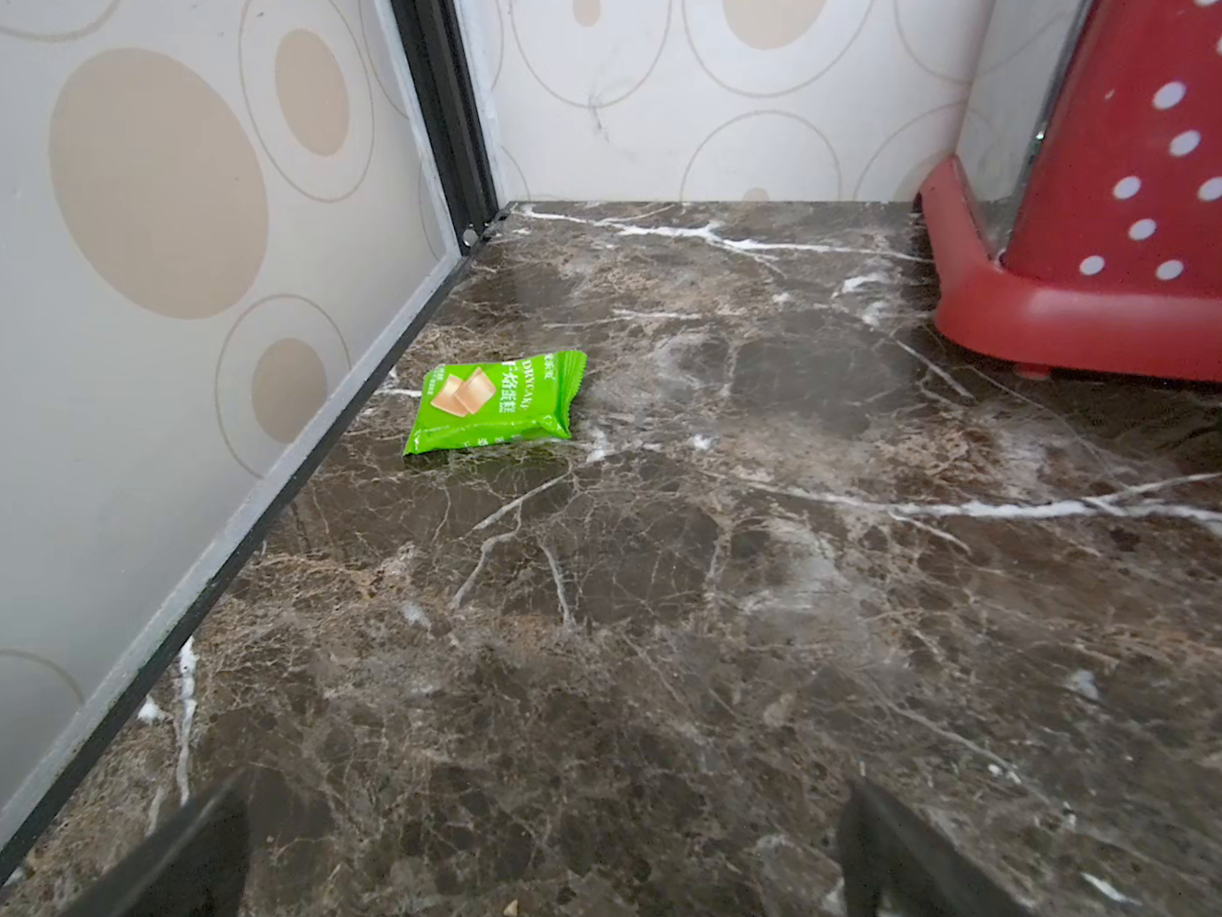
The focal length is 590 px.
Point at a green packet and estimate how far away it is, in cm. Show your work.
Pixel: (494, 401)
Endpoints: (419, 408), (577, 393)
Size in the image = sqrt((577 - 419)^2 + (408 - 393)^2) = 159 px
Real size: about 7.6 cm
Distance from the camera = focal length * real size / size in the image = 590 * 7.6 / 159 = 28.2 cm
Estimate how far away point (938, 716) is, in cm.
16.8
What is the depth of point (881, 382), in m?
0.254
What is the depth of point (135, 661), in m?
0.287
